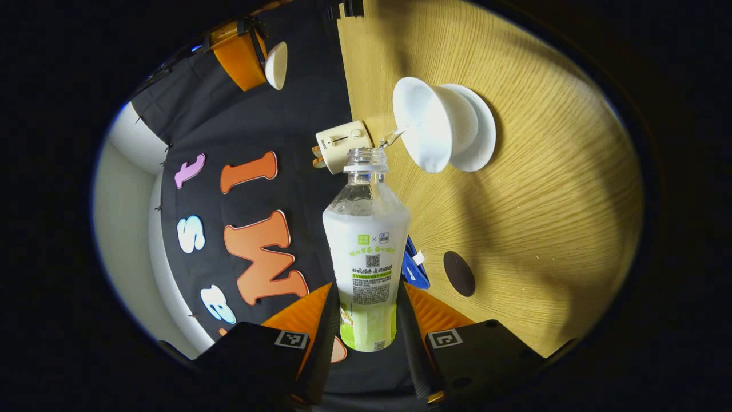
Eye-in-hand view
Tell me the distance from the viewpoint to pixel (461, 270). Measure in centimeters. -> roughly 24.8 centimeters
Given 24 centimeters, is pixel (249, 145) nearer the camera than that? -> no
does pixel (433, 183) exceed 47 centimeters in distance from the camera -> no
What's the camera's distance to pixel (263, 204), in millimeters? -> roughly 586 millimeters
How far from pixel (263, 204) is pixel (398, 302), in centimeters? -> roughly 62.2 centimeters
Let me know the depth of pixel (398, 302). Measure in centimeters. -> roughly 11.0 centimeters
